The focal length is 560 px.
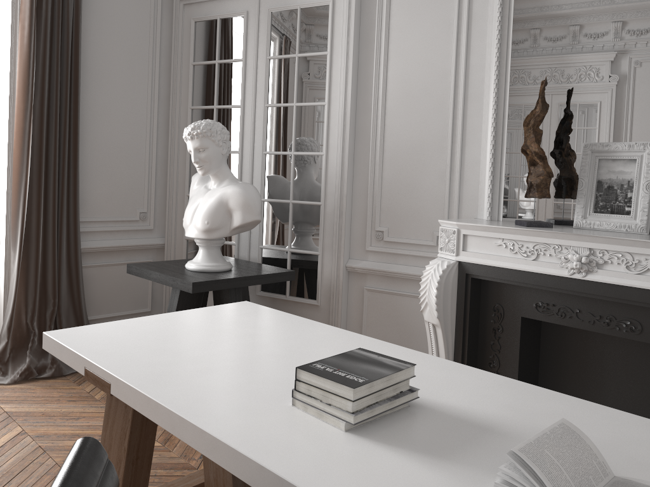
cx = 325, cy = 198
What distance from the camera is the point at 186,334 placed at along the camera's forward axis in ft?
6.64

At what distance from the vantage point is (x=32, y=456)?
2.58 metres

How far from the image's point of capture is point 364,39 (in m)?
3.65

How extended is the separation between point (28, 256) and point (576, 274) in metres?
3.26

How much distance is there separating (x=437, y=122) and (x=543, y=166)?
2.66 feet

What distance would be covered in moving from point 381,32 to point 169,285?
2.03 meters

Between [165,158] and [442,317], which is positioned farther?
[165,158]

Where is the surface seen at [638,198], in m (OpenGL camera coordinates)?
(1.47, 0.00, -2.63)

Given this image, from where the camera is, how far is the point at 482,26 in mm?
3284

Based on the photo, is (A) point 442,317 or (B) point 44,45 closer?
(A) point 442,317

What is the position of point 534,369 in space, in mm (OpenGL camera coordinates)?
(1102, -901, -2947)

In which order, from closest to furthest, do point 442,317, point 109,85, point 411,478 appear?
point 411,478 → point 442,317 → point 109,85

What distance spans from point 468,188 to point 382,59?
100 centimetres

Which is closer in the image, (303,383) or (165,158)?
(303,383)

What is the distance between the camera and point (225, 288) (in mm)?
3166

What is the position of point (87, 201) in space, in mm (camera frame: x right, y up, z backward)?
(-1707, -29, -4028)

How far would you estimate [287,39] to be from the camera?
3.86 meters

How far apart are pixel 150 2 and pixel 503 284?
3296mm

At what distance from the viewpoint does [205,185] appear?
3542 millimetres

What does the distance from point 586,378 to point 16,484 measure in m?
2.66

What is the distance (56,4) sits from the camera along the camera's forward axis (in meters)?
3.69

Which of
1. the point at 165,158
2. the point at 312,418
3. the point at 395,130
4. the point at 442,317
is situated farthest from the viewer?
the point at 165,158

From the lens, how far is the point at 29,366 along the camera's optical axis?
11.4 ft
